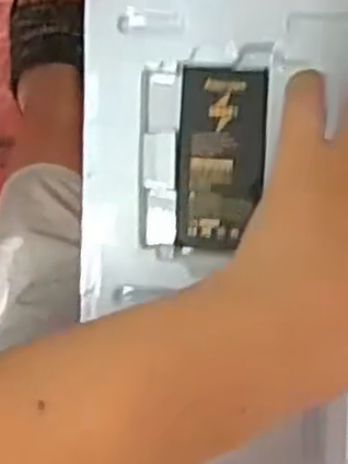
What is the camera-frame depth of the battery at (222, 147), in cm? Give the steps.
Opposite edges: (225, 66), (215, 250)
Actual span across the view: about 8.1 cm
Span in the image = sqrt((225 - 215)^2 + (250 - 66)^2) = 184 px
Focal length: about 830 px
Depth = focal length * actual span / span in the image = 830 * 8.1 / 184 = 36.5 cm
